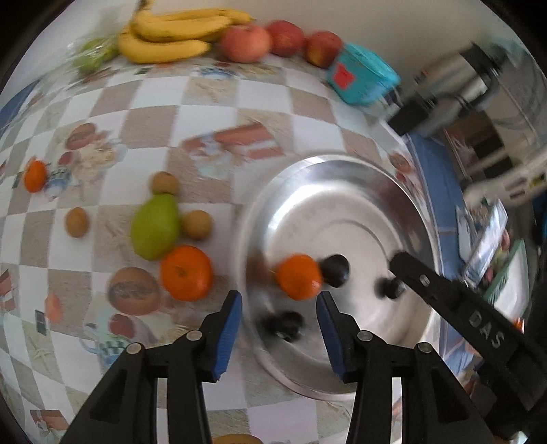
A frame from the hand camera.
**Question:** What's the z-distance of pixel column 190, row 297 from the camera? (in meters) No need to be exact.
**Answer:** 0.13 meters.

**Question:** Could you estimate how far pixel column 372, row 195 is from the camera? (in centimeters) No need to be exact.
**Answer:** 22 centimeters.

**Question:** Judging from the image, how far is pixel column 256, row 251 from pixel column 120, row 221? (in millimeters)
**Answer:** 126 millimeters.

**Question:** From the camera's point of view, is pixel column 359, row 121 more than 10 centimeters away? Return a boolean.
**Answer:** True

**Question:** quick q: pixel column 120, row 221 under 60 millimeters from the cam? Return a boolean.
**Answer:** False

